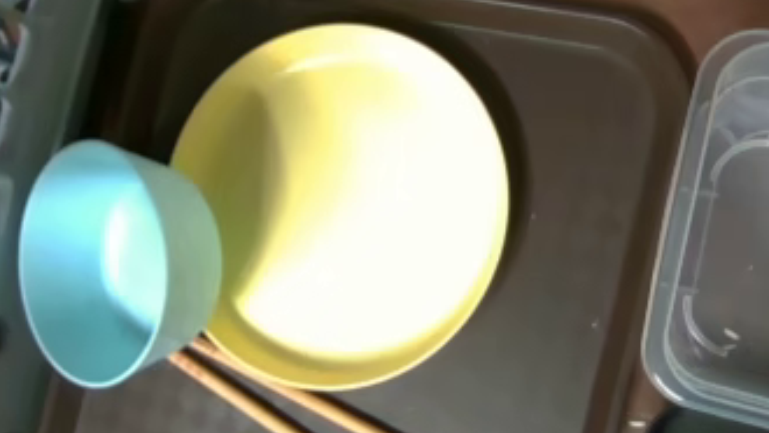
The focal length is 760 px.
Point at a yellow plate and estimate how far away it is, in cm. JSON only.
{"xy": [341, 159], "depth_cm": 40.1}
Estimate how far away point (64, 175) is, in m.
0.391
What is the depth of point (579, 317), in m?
0.364
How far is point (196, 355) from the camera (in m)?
0.416
